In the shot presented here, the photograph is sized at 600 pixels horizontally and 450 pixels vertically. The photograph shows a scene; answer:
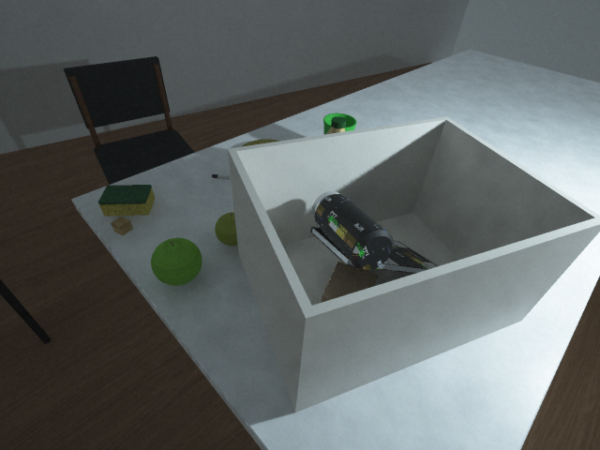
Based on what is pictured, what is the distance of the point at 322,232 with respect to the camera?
570mm

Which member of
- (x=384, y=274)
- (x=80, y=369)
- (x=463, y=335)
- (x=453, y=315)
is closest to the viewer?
(x=453, y=315)

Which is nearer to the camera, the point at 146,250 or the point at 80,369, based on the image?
the point at 146,250

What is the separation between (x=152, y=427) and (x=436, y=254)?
1209 millimetres

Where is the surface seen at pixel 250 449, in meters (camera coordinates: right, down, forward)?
(-0.175, 0.797, 1.217)

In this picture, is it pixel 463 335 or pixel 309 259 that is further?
pixel 309 259

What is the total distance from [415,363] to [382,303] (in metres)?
0.227

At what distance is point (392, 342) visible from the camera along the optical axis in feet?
1.346

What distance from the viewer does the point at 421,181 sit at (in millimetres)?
696

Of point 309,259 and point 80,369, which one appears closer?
point 309,259

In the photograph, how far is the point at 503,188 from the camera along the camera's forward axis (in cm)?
53.2

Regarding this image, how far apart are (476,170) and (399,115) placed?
0.625 meters

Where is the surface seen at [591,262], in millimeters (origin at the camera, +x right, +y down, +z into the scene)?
(571, 74, 672)

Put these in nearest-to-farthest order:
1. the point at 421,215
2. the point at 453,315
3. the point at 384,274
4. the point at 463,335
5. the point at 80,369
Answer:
the point at 453,315 → the point at 463,335 → the point at 384,274 → the point at 421,215 → the point at 80,369

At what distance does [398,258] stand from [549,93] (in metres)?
1.295

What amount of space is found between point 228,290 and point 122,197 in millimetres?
310

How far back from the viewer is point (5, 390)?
1.322m

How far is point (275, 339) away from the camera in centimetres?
47.0

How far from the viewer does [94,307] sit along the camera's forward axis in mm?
1612

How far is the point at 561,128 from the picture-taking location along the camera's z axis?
3.678 feet

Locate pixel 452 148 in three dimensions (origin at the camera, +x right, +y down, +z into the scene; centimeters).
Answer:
(27.2, -13.6, 61.2)

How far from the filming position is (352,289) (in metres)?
0.533

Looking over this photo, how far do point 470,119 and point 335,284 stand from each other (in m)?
0.906
